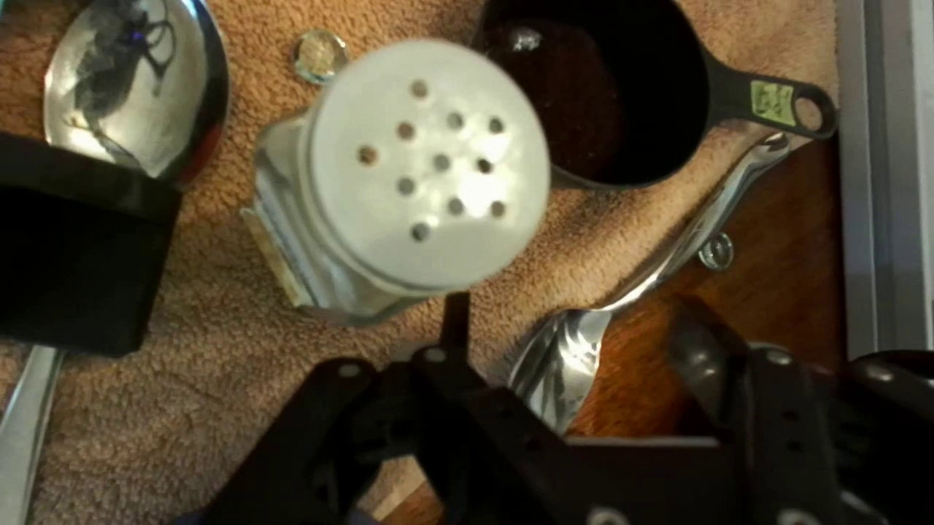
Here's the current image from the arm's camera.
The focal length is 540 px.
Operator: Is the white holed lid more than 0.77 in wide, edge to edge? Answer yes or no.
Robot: Yes
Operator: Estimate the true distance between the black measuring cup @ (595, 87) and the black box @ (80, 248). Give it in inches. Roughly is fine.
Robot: 7 in
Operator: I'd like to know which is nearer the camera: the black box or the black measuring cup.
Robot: The black box
